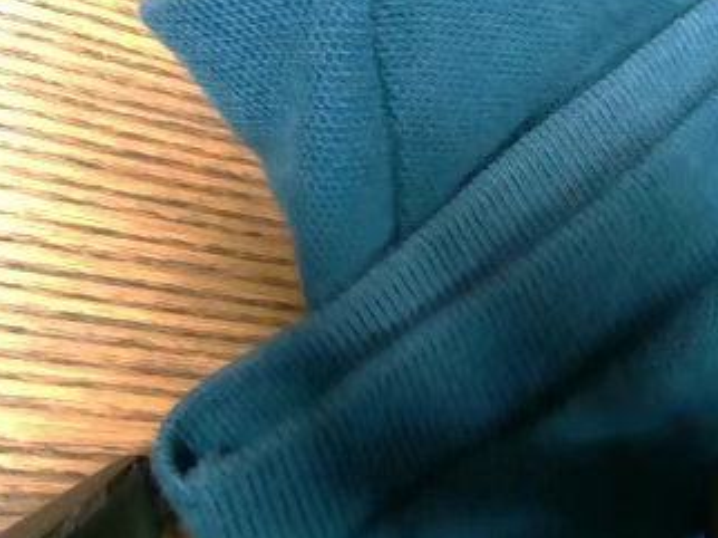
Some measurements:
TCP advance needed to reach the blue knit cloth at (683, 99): 31 mm
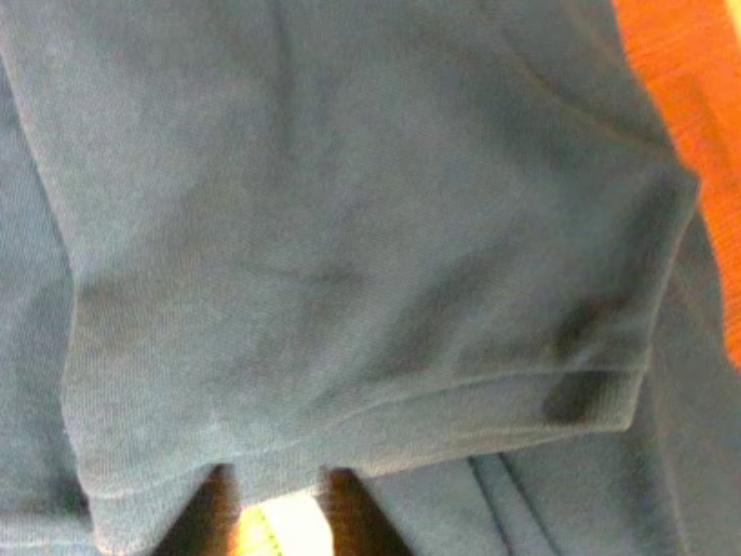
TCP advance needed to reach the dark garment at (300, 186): 100 mm
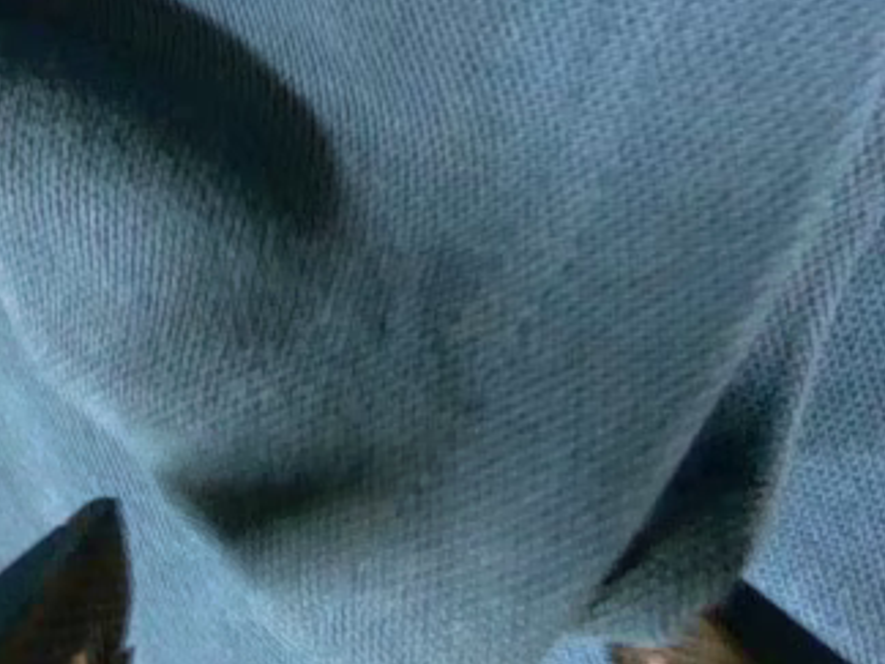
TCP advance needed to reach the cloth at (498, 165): 16 mm
